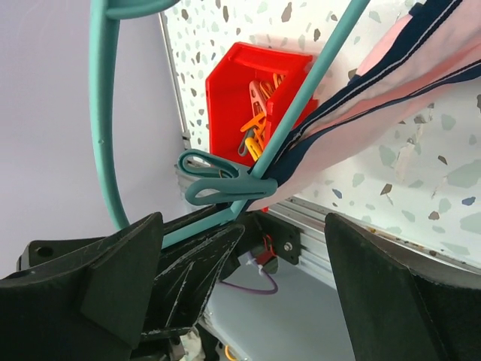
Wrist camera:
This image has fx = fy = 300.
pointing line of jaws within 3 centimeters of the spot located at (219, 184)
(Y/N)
Y

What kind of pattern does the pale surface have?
It is speckled with irregular grey and brown chips, like terrazzo.

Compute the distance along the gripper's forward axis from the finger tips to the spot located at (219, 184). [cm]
1.6

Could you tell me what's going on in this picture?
A gripper with dark fingers is near a teal looped frame and pink fabric with navy edging, with a red container of orange and yellow items on a speckled surface behind.

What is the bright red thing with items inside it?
It is an open red container, like a box or bin, holding some orange and yellow items.

